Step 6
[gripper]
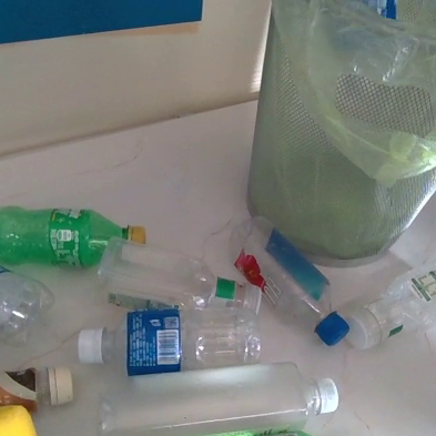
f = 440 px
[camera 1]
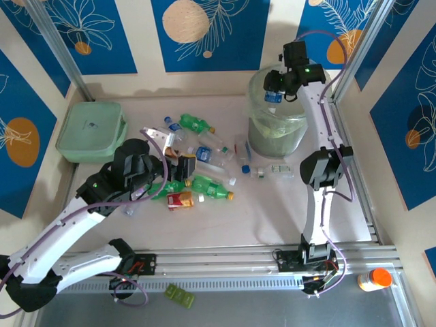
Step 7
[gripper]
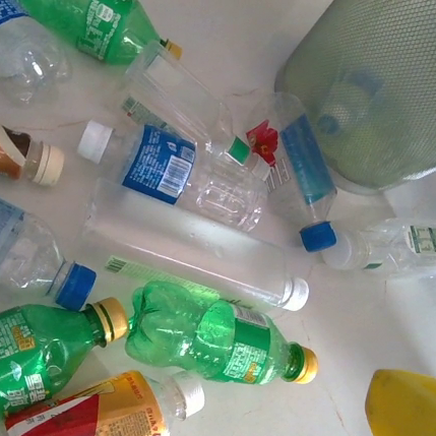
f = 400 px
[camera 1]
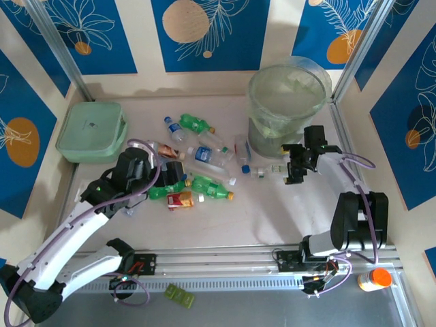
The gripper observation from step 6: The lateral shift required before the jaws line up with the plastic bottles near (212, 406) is 1.1 inches to the left.
